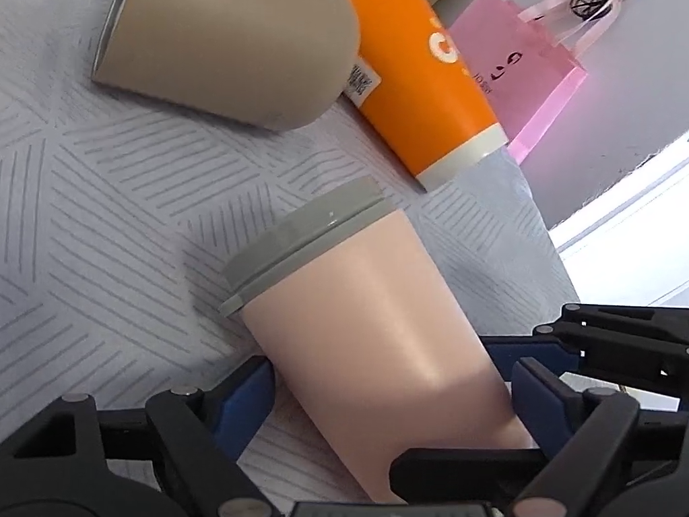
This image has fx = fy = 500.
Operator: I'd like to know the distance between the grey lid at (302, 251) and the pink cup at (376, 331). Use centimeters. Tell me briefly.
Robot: Just about 2.9 cm.
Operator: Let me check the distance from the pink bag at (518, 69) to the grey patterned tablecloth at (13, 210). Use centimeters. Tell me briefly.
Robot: Approximately 90.6 cm.
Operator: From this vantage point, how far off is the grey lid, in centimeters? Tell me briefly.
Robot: Maybe 13.3 cm.
